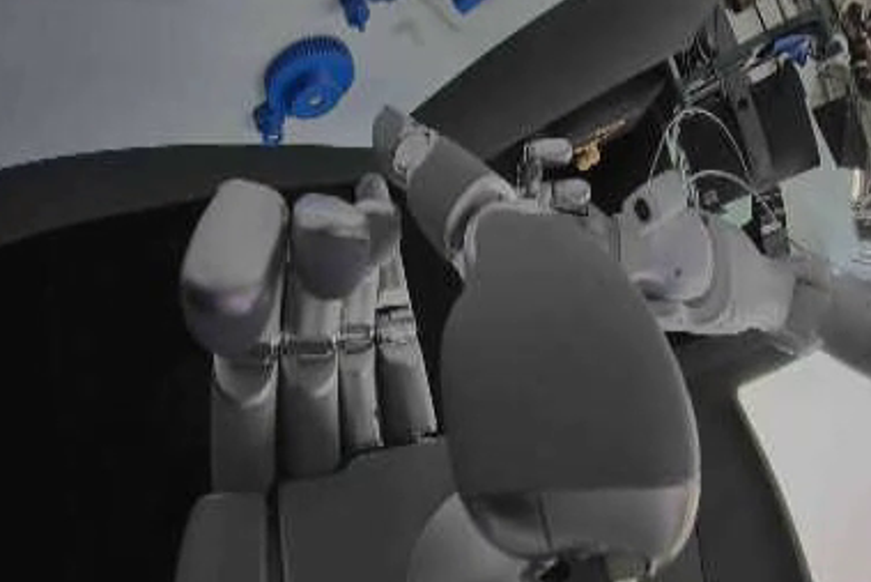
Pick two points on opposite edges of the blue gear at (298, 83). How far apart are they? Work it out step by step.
Real size: about 4.4 cm
Edge pixels: (280, 54), (319, 117)
Size in pixels = sqrt((319 - 280)^2 + (117 - 54)^2) = 74 px
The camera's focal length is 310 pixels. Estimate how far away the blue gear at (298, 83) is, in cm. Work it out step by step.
Depth = focal length * real size / size in pixels = 310 * 4.4 / 74 = 18.4 cm
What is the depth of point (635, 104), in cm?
120.2
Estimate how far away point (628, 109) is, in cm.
123.7
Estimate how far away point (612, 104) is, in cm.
123.5
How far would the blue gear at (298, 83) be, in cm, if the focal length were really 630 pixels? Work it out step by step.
Depth = focal length * real size / size in pixels = 630 * 4.4 / 74 = 37.5 cm
